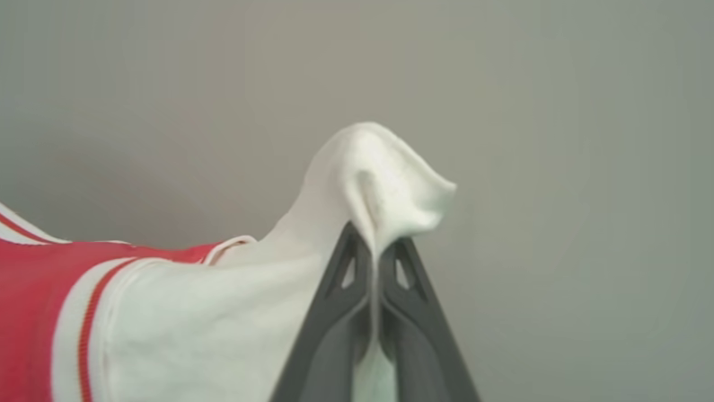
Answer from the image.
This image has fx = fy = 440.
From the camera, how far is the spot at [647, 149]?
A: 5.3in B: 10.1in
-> B
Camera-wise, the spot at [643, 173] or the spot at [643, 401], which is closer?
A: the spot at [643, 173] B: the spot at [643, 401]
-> A
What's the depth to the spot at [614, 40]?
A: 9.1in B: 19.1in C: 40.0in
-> A
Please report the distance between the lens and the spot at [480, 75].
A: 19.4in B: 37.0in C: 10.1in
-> C
